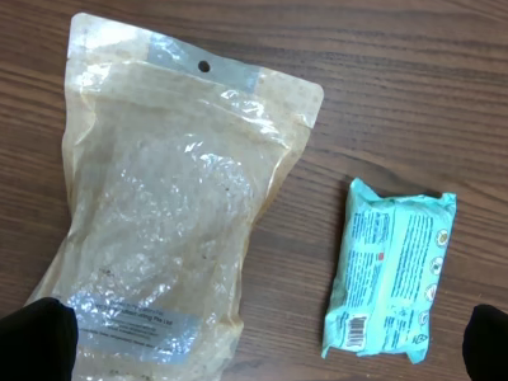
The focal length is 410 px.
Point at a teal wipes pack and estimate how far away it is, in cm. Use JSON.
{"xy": [398, 226], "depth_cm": 27.5}
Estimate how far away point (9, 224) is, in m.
0.270
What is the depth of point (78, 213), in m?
0.242
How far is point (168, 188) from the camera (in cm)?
24.6
